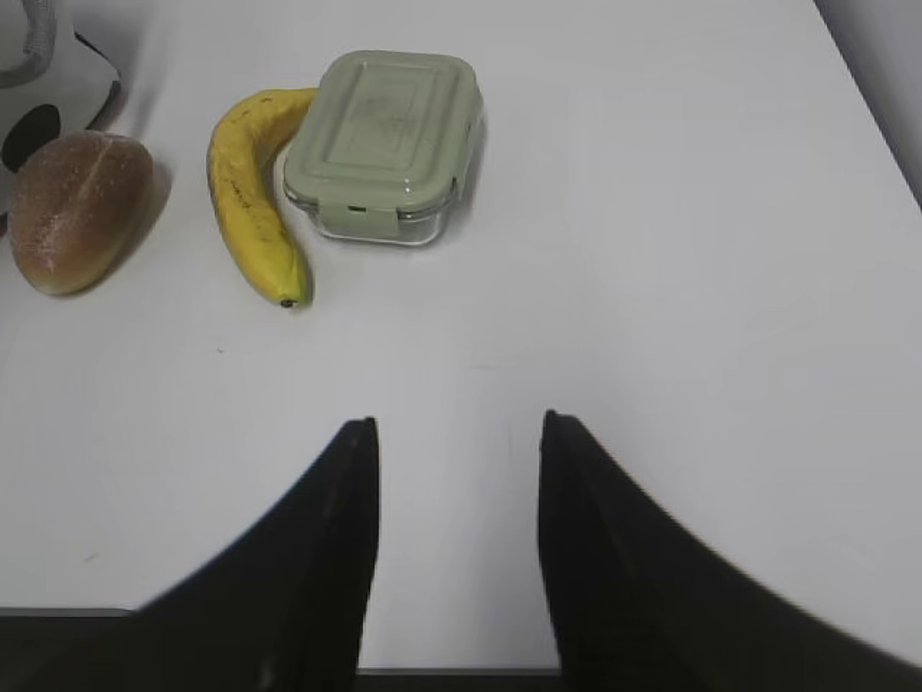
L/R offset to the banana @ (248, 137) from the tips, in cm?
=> Approximately 12.3 centimeters left.
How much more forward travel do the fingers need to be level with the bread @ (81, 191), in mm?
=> 301 millimeters ahead.
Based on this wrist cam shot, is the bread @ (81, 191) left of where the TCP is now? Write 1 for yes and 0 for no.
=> 1
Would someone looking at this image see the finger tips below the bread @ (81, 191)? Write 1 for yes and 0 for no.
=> 1.
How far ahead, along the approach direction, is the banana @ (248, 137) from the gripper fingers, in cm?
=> About 35.0 centimeters along the axis.
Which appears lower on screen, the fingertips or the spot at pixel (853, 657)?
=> The spot at pixel (853, 657) is lower in the picture.
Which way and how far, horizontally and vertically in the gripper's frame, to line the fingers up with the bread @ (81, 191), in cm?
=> Shift 20.6 centimeters left and 2.7 centimeters down.
